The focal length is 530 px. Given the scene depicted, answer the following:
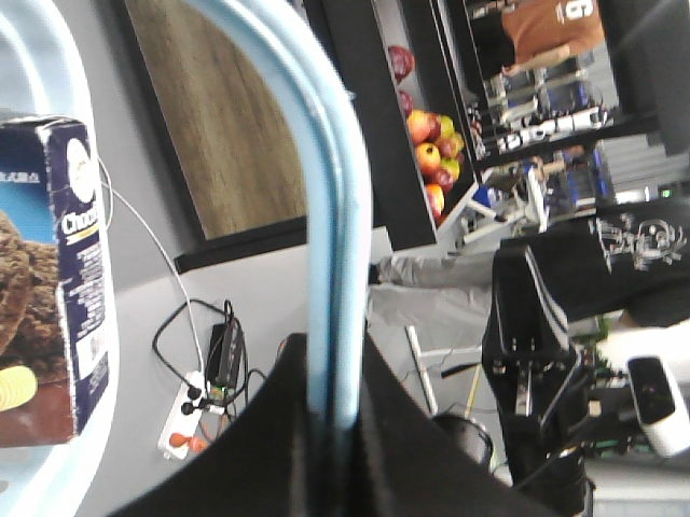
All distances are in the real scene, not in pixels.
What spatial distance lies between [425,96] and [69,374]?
1551 mm

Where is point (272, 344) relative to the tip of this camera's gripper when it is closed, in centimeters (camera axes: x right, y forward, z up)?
(-20.1, 168.2, -33.7)

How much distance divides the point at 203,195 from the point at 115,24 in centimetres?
51.7

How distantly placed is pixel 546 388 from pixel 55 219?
1.025 ft

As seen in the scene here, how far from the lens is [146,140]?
56.70 inches

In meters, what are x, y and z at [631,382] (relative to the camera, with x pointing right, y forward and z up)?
(0.206, 0.369, -0.101)

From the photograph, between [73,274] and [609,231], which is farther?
[609,231]

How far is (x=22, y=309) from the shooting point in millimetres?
187

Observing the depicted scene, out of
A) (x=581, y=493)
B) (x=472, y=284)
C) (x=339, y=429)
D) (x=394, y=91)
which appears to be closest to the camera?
(x=339, y=429)

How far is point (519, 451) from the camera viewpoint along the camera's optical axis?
0.376 m

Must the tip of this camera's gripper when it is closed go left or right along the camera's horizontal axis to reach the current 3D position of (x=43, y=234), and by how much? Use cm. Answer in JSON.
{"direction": "left", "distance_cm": 9.8}

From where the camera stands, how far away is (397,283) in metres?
2.483

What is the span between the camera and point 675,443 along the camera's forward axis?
0.339m

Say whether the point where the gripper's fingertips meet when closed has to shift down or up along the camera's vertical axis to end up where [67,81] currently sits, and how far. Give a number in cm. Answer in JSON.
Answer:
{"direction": "up", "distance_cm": 8.8}

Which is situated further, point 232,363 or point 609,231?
point 609,231

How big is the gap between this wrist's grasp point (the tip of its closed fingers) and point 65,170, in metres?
0.126

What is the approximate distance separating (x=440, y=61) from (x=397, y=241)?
727 mm

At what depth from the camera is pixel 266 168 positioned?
129.3 centimetres

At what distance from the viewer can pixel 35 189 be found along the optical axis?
178 millimetres

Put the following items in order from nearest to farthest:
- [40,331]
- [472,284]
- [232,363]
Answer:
[40,331] < [232,363] < [472,284]

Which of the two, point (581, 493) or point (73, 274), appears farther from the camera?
point (581, 493)

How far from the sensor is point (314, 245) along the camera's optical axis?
0.280ft

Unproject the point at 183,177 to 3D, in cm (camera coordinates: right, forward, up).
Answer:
(-40.5, 146.3, 16.1)

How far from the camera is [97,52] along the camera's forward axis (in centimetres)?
135.0

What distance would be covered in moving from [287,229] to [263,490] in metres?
1.265

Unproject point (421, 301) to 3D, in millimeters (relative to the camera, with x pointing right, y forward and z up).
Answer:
(370, 2208, -271)

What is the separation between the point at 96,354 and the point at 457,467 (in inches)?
7.17
